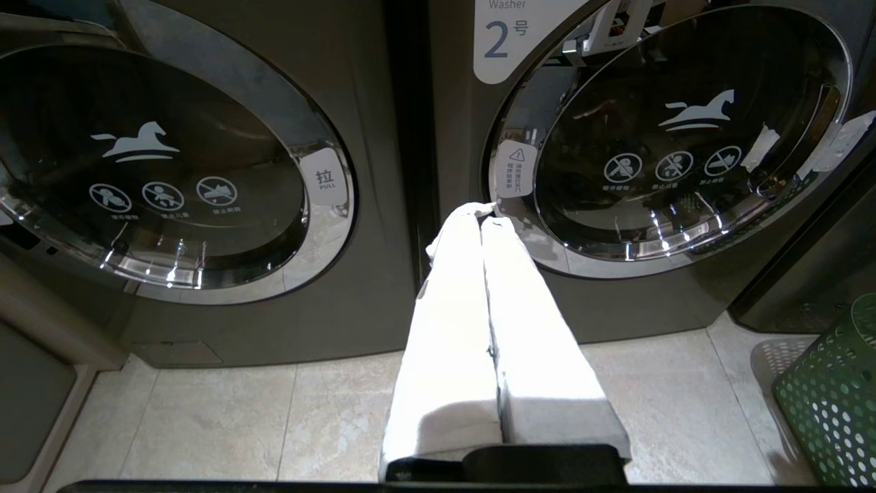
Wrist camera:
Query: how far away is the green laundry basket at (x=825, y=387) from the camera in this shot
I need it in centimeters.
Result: 81.9
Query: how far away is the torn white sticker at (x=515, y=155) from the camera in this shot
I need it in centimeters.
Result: 60.9
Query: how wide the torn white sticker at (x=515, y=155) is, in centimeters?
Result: 5.5
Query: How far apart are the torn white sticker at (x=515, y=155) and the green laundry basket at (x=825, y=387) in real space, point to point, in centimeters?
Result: 75.1
